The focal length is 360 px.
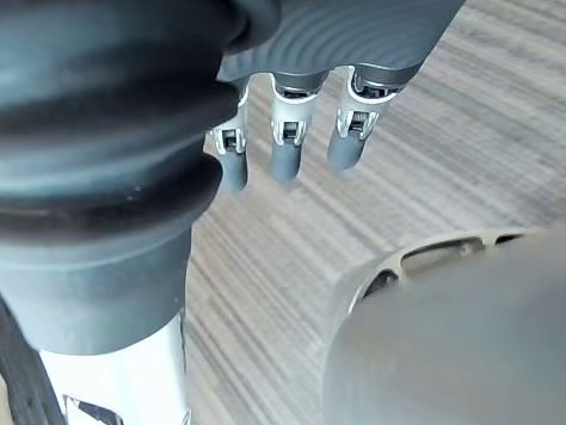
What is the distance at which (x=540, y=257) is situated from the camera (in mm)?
134

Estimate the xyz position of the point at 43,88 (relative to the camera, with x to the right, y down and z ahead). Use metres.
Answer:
(-0.030, -0.016, 0.042)

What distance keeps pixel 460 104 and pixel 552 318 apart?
1.760 feet

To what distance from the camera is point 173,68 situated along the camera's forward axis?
50mm

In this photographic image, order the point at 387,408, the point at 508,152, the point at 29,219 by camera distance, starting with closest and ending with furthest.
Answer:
the point at 29,219
the point at 387,408
the point at 508,152

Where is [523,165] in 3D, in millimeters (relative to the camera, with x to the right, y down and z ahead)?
(326, -65, 536)

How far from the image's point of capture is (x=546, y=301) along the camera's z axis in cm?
11.5

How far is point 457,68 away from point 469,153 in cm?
13.4

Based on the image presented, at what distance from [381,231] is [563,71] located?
321 millimetres

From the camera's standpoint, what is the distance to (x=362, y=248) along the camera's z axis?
1.987ft

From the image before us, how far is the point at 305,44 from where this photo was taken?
0.081 meters

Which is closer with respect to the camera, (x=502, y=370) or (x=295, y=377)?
(x=502, y=370)

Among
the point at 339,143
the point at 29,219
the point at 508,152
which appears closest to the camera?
the point at 29,219

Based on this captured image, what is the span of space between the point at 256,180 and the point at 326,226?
166 millimetres

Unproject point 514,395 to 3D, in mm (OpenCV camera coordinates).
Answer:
(80, 64, 138)

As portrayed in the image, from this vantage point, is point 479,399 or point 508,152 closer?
point 479,399

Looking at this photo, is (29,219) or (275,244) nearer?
(29,219)

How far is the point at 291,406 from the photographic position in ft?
2.038

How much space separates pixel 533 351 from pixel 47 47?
0.543 feet

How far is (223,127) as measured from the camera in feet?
0.452

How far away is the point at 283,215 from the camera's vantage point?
669 millimetres

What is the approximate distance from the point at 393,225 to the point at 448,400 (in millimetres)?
470

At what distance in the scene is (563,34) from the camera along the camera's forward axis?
53.6 centimetres
